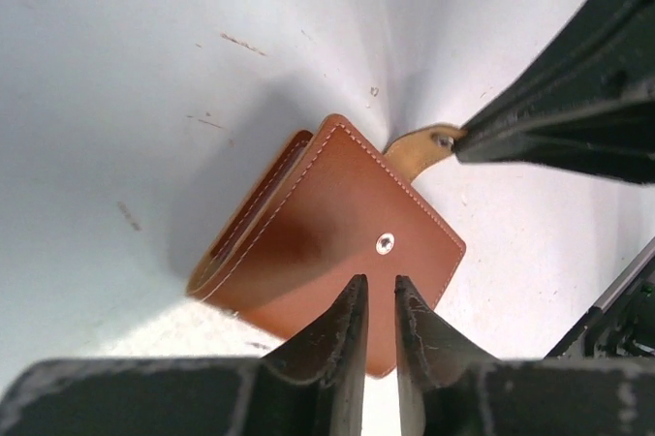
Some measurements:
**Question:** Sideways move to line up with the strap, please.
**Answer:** 0.7 inches to the right

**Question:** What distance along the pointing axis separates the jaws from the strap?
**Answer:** 2.5 inches

